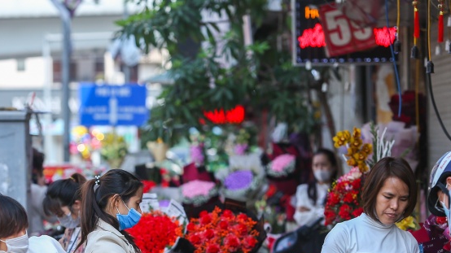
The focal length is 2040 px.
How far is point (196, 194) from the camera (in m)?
20.953
